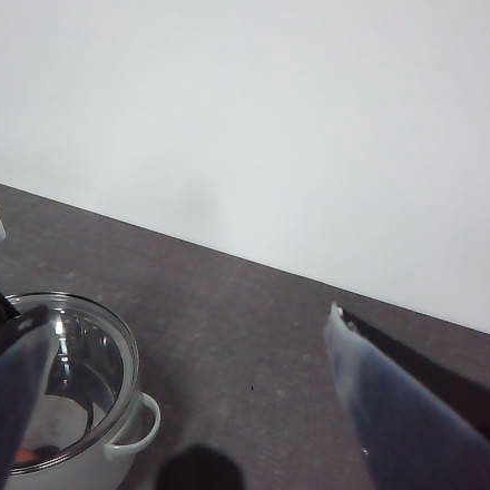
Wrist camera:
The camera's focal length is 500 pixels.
the pot near (105, 439) depth along approach from fingertips: 0.257 meters
pre-approach TCP alignment for the pot near (105, 439): Left by 0.081 meters and down by 0.296 meters
